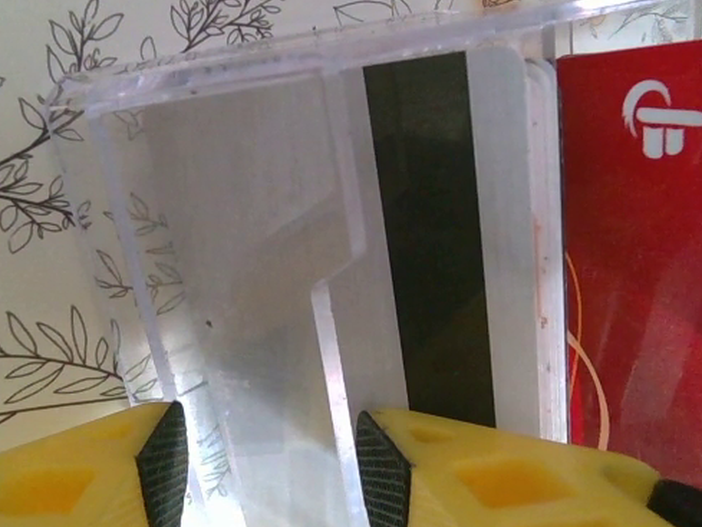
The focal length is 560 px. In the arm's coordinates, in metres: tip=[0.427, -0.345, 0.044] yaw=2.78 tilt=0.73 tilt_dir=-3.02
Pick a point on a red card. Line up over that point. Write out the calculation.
Red card: pixel (648, 114)
Where the gripper would land: (295, 426)
Gap right in the image ≈ 0.032 m
Gap up in the image ≈ 0.051 m
Image right, in the arm's axes = (cos(yaw), sin(yaw)) = (cos(2.78), sin(2.78)) = (-0.935, 0.354)
Image up, in the arm's axes = (-sin(yaw), cos(yaw)) = (-0.354, -0.935)
Move = gap right × image right + gap up × image up = 0.032 × (-0.935, 0.354) + 0.051 × (-0.354, -0.935) = (-0.048, -0.036) m
Target = tip + move = (0.427, -0.345) + (-0.048, -0.036) = (0.379, -0.381) m
Length of the move = √((-0.048)² + (-0.036)²) = 0.060 m
Lined up before the move (within 0.02 m)? 0.060 ≥ 0.02, so no
